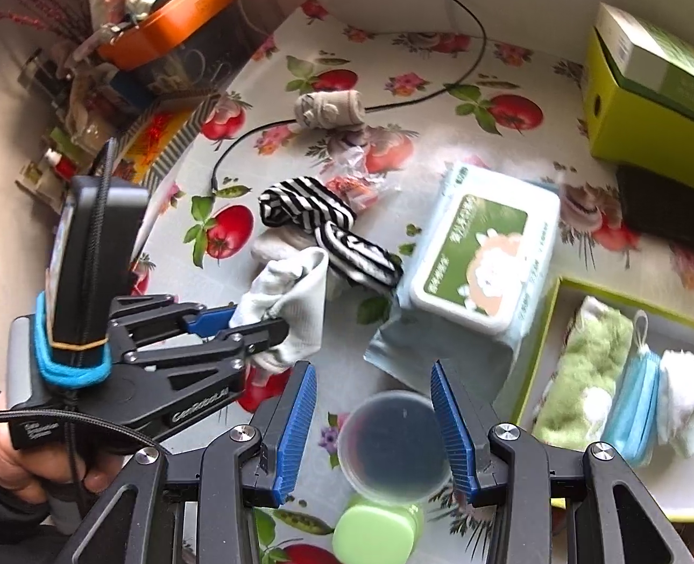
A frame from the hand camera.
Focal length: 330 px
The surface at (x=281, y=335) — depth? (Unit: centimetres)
21.7 centimetres
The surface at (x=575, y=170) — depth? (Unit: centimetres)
25.9 centimetres
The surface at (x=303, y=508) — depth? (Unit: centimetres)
22.2 centimetres
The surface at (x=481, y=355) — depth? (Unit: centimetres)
18.3 centimetres
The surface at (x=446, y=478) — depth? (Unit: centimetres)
15.6 centimetres
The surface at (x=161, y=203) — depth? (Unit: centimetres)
43.6 centimetres
